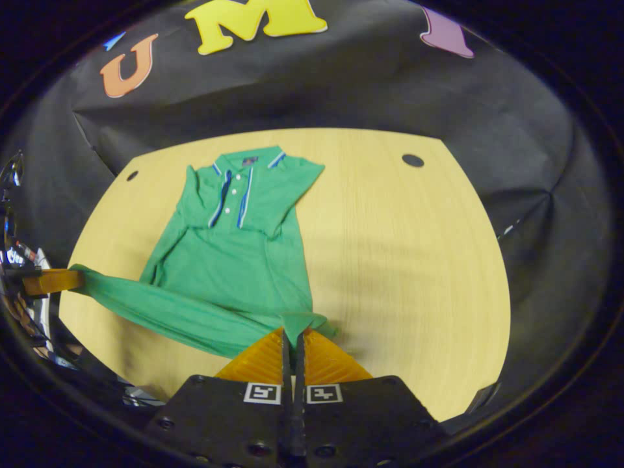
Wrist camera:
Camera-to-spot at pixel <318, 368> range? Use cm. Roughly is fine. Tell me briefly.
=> Maybe 8 cm.
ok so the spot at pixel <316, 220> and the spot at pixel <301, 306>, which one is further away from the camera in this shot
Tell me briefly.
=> The spot at pixel <316, 220> is further away.
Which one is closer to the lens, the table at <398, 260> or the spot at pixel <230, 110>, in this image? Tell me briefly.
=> Pretty sure it's the table at <398, 260>.
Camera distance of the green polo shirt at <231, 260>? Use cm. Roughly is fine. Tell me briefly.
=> 29 cm from the camera.
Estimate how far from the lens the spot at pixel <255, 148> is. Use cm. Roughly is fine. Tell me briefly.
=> It's roughly 48 cm from the lens.
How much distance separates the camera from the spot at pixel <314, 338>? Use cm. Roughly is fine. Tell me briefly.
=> That's 12 cm.
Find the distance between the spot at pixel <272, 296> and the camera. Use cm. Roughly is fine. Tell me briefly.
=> I'd estimate 26 cm.
